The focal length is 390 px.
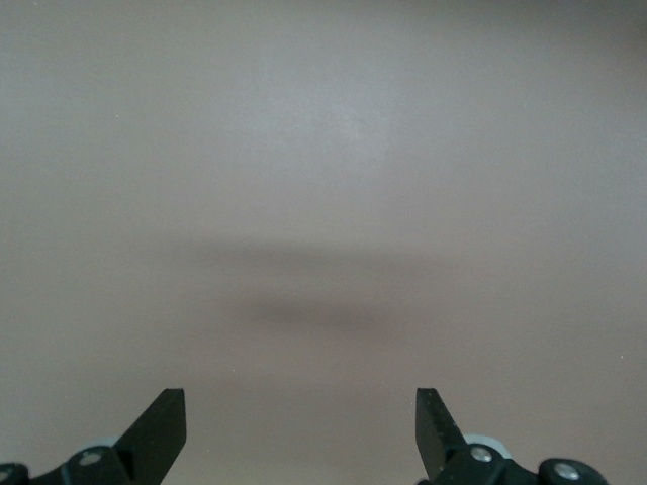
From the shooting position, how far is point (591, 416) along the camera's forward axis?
24.72 inches

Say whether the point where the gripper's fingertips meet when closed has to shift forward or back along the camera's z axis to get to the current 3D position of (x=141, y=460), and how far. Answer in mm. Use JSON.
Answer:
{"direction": "back", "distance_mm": 48}

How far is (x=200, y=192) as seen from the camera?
55.8cm

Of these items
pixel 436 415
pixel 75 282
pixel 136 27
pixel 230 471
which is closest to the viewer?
pixel 436 415

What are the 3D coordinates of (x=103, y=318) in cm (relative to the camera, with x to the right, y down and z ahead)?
(-34.0, 11.0, 59.3)

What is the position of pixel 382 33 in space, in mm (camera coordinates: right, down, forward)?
(75, -284, 519)

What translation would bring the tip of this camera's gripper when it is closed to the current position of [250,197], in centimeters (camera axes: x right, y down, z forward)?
(-9.9, -13.3, 39.5)

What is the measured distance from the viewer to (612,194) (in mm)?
560

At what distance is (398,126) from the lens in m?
0.542

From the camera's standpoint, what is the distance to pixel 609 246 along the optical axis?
0.575 metres

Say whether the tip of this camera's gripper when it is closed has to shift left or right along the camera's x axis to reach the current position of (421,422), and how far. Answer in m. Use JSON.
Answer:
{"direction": "right", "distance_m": 0.044}

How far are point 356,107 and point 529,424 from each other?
0.567 meters

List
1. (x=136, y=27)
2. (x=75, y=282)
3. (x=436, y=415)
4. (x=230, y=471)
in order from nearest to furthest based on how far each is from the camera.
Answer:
(x=436, y=415), (x=136, y=27), (x=75, y=282), (x=230, y=471)

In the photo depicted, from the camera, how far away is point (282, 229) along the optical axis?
0.569 m

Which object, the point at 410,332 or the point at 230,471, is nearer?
the point at 410,332

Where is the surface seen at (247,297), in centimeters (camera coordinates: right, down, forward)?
(-11.9, 7.6, 58.8)

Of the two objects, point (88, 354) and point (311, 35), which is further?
point (88, 354)

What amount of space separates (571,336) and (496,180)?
27.6 cm

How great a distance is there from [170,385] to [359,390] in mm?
298

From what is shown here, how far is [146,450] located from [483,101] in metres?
0.562

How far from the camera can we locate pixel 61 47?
52.0cm

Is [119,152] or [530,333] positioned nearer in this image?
[119,152]

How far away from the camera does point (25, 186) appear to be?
554mm

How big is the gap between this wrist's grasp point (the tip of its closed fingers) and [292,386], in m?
0.480

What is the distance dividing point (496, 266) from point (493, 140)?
18.1 centimetres

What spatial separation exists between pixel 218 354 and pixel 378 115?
42.6 centimetres

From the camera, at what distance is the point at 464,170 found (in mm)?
553
